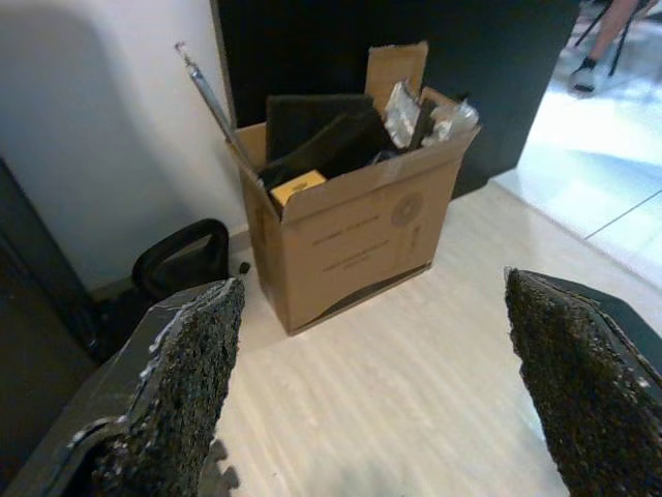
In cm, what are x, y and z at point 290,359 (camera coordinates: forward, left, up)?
(89.1, 9.1, -23.6)

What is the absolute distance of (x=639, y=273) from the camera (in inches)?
42.59

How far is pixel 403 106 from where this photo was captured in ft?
2.800

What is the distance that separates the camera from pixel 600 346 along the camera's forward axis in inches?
2.70

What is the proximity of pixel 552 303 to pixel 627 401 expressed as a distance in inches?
0.96

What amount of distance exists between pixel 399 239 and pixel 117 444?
0.876 meters

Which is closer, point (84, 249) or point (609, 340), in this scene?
point (609, 340)

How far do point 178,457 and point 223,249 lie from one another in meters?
0.874

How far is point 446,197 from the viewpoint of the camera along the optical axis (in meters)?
0.911

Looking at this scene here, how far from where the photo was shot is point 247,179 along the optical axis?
0.764 m

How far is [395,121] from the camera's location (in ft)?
2.866

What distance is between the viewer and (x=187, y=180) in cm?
94.8

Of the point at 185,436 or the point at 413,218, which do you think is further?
the point at 413,218

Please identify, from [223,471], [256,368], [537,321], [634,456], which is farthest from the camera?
[256,368]

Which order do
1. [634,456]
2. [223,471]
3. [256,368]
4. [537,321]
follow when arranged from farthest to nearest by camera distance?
1. [256,368]
2. [223,471]
3. [537,321]
4. [634,456]

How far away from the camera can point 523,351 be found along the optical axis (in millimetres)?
97

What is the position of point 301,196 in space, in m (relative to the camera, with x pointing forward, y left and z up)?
(0.674, 0.050, 0.083)

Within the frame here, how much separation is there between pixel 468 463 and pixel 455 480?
0.134 ft

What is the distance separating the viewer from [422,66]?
2.912 ft

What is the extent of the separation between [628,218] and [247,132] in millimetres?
1126

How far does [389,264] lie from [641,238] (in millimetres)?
778

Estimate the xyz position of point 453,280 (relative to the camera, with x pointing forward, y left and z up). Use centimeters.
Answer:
(104.5, -30.0, -7.9)

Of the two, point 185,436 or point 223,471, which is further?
point 223,471
